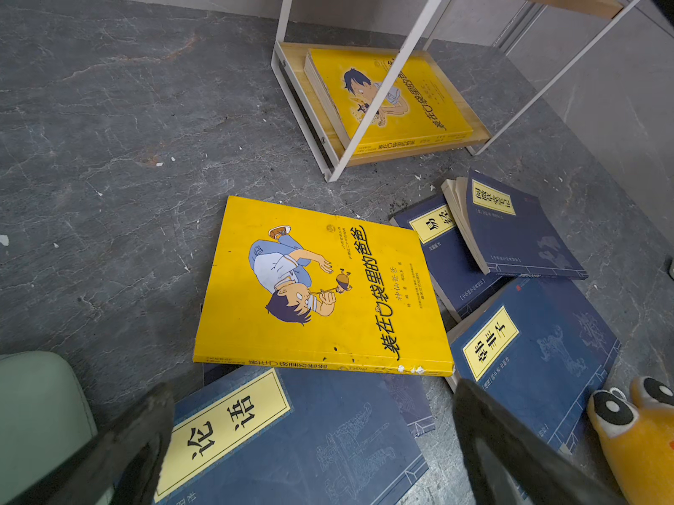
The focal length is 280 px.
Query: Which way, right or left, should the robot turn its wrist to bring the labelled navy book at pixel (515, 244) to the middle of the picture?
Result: Right
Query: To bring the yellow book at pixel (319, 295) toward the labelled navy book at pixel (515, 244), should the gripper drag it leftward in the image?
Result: No
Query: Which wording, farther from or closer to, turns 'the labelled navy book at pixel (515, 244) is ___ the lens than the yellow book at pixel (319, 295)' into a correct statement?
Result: Farther from
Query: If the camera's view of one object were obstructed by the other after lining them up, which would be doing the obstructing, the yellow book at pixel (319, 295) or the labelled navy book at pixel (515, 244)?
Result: The yellow book
